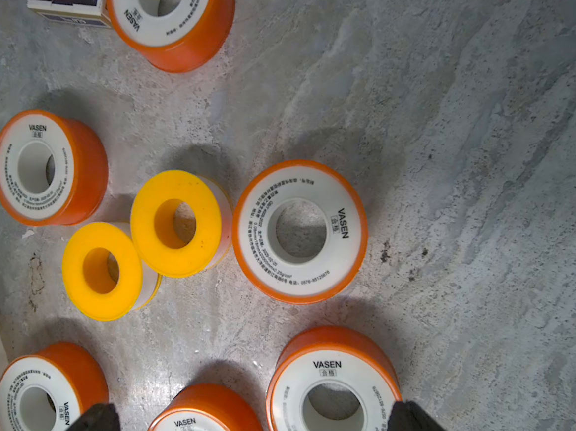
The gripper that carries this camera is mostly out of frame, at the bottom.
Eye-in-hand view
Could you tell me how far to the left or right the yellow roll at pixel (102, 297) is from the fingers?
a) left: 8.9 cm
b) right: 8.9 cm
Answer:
a) left: 8.9 cm
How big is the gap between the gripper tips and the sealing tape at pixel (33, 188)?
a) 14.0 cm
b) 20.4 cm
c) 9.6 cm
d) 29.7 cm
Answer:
b) 20.4 cm
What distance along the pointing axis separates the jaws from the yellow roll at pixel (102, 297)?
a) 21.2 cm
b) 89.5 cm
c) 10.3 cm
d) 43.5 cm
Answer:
c) 10.3 cm
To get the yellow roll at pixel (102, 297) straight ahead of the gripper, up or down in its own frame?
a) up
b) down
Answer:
b) down
